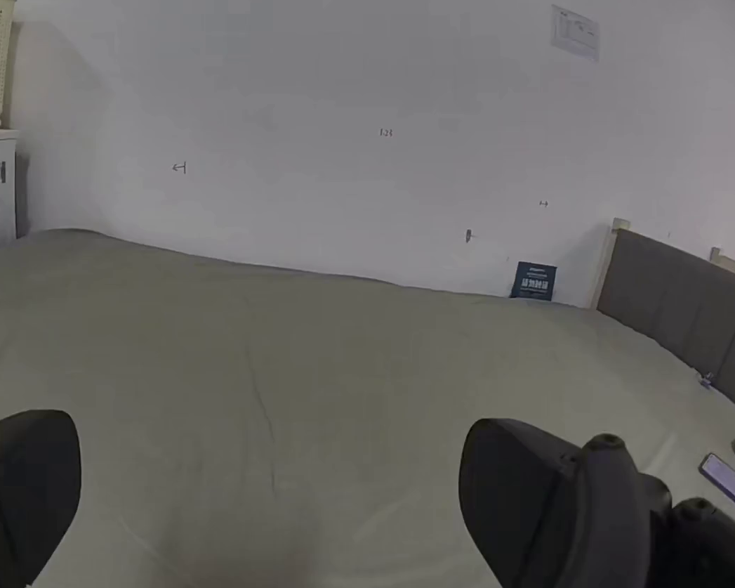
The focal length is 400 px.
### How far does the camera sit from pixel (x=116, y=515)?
13 in

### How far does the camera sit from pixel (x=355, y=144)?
46 in

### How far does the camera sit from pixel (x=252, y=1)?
38 in

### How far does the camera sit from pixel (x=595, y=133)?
49 in

